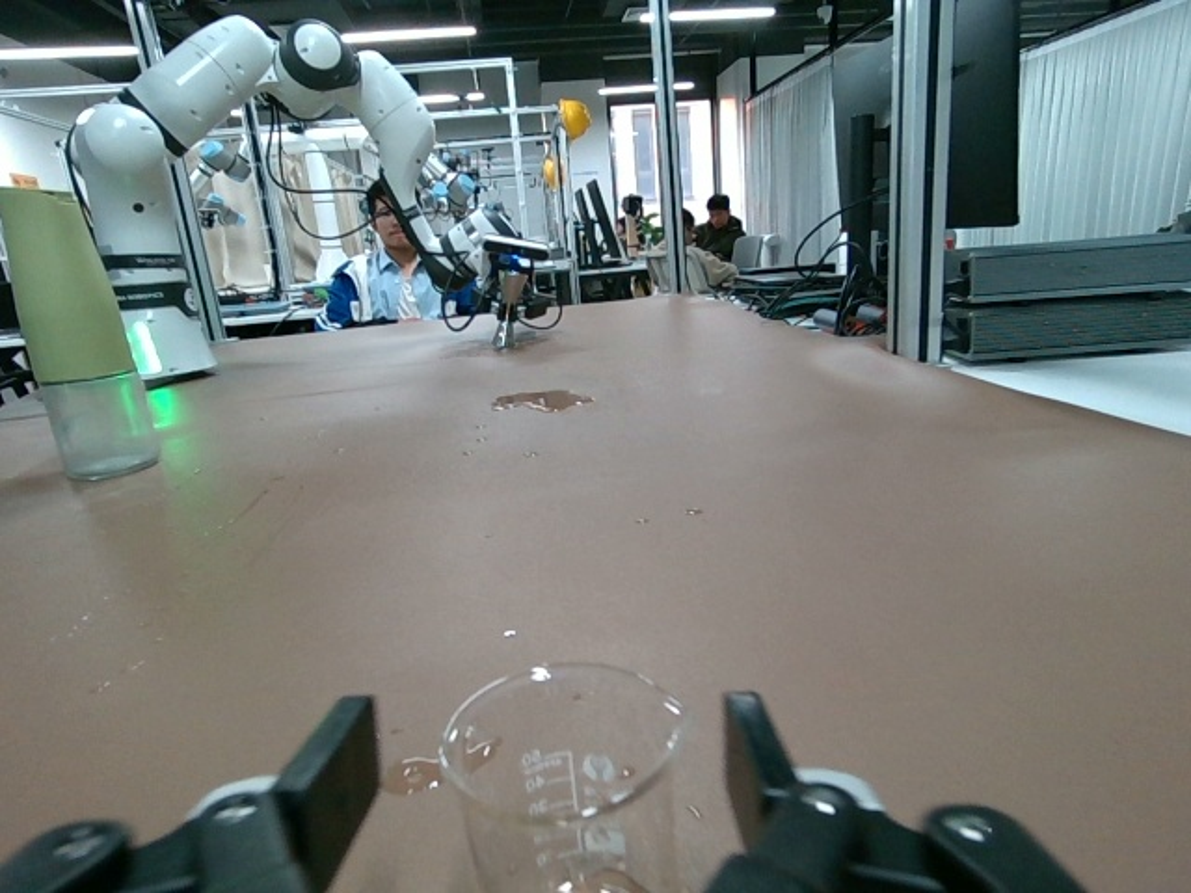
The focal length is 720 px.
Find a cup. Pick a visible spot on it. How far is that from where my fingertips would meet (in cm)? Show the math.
Where the fingertips would meet: at (552, 711), depth: about 16.4 cm
Cup: at (555, 758), depth: about 22.4 cm
Forward = object depth - fingertip depth = 22.4 - 16.4 = 6.0 cm
Right of the fingertips: about -0.3 cm
Down from the fingertips: about 3.7 cm
Distance = sqrt(forward^2 + right^2 + down^2) = sqrt(6.0^2 + (-0.3)^2 + 3.7^2) = 7.1 cm
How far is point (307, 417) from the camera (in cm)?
77.3
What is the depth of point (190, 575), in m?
0.394
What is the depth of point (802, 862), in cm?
9.1
